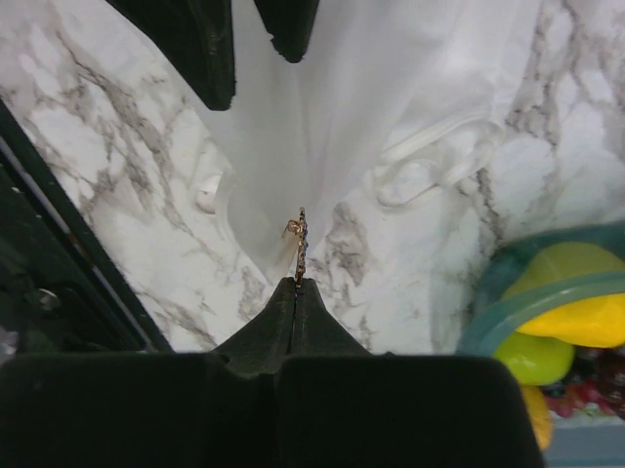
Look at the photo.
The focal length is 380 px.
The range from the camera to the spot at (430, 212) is 0.291 m.
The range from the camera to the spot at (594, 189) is 0.273 m.
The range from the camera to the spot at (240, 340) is 0.087 m.
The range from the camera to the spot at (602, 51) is 0.218 m.
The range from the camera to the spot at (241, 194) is 0.280 m.
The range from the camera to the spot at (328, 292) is 0.349 m.
